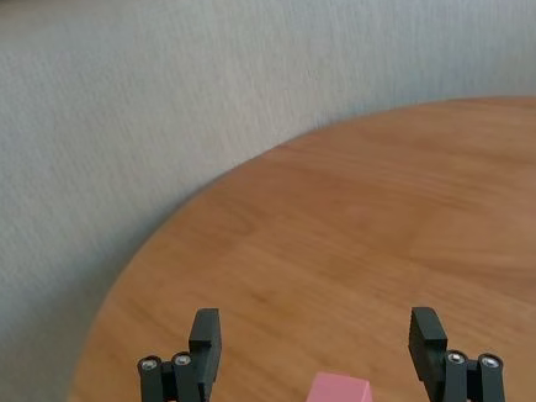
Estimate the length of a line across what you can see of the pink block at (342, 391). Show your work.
Real span ≈ 3.3 cm
Edge pixels: (309, 391), (371, 391)
Span in the image = 371 - 309 = 62 px
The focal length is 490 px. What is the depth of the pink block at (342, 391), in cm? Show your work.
Distance = focal length · real span / span in the image = 490 · 3.3 / 62 = 26.1 cm
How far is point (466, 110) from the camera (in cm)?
55.8
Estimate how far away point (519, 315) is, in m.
0.309
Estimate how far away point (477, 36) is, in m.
0.716
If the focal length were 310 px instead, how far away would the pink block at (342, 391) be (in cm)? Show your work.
Distance = focal length · real span / span in the image = 310 · 3.3 / 62 = 16.5 cm
